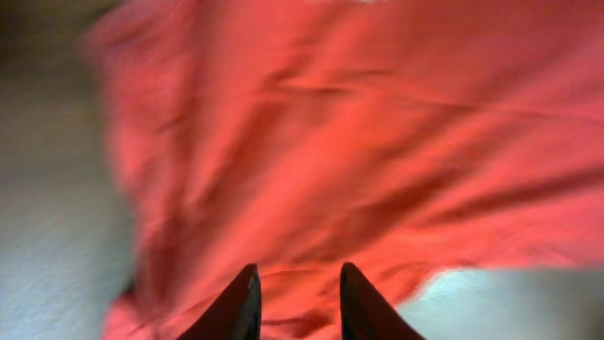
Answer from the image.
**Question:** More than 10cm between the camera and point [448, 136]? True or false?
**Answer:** True.

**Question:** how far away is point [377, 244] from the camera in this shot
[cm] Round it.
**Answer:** 22cm.

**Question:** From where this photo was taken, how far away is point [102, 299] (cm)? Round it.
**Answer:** 19cm.

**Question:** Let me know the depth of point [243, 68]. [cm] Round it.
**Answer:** 17cm.

